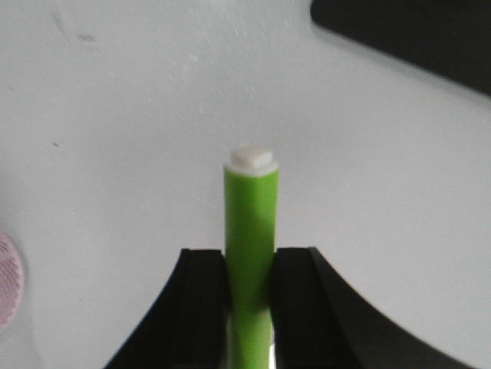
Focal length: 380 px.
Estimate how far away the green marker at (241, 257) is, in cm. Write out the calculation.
Actual size ≈ 1.3 cm
Edge pixels: (225, 257), (272, 257)
Size in the image = 272 − 225 = 47 px
Depth = focal length × actual size / size in the image = 380 × 1.3 / 47 = 10.5 cm
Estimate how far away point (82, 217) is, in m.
0.24
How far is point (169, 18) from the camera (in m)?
0.24
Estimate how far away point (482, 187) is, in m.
0.23
